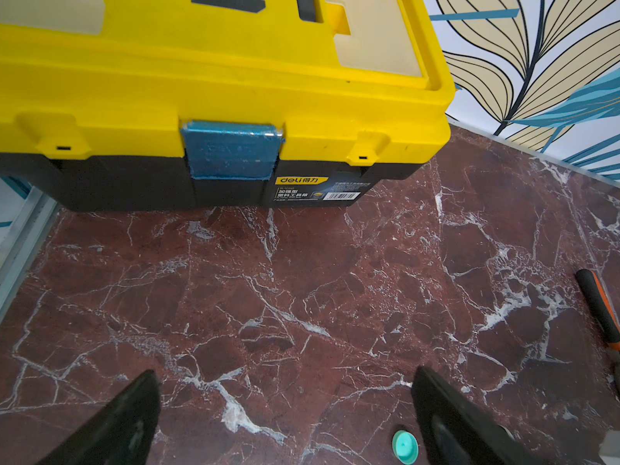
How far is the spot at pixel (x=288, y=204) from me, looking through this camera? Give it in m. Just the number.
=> 0.316
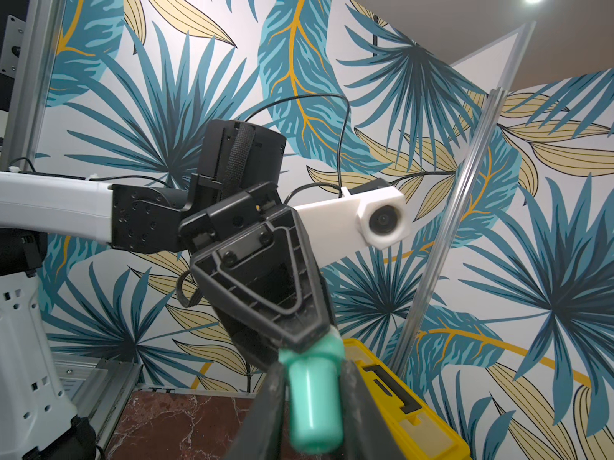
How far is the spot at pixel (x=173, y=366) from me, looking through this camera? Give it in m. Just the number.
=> 0.676
